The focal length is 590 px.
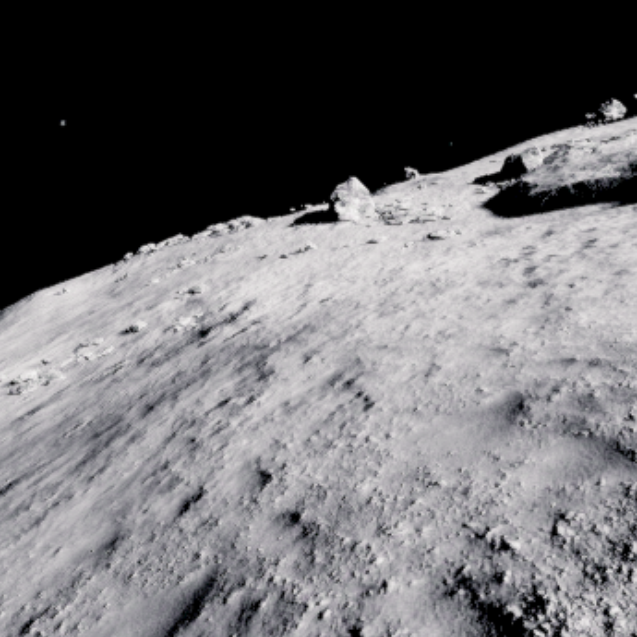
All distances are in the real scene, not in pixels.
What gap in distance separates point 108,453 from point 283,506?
19.2 feet

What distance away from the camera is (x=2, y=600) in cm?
708

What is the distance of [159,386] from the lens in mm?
15445

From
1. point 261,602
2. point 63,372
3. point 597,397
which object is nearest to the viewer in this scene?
point 261,602

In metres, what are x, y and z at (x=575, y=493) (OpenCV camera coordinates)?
(1.96, 1.37, 5.21)

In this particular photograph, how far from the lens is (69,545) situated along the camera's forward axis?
7899 millimetres

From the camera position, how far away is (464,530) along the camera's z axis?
17.0ft

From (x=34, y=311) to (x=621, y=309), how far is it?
1744 inches

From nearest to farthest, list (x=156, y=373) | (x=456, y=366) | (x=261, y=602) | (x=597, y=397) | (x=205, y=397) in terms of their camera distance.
(x=261, y=602), (x=597, y=397), (x=456, y=366), (x=205, y=397), (x=156, y=373)

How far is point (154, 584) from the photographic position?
622 centimetres

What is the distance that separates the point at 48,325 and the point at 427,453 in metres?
36.6

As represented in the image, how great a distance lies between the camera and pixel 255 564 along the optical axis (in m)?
5.82

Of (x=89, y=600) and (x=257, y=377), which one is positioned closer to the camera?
(x=89, y=600)

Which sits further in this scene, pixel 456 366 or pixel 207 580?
pixel 456 366

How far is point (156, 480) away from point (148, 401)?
5.47 meters

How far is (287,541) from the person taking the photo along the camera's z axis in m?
6.00

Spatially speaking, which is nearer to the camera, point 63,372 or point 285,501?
point 285,501

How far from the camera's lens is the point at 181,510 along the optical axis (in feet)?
25.1

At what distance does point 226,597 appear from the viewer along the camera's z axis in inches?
215

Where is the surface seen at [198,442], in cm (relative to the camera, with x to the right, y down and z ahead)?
(-207, 207, 989)

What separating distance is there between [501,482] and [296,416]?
14.2ft

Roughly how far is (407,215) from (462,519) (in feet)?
121

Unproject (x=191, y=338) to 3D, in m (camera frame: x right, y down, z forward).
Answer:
(-5.16, 0.81, 23.05)
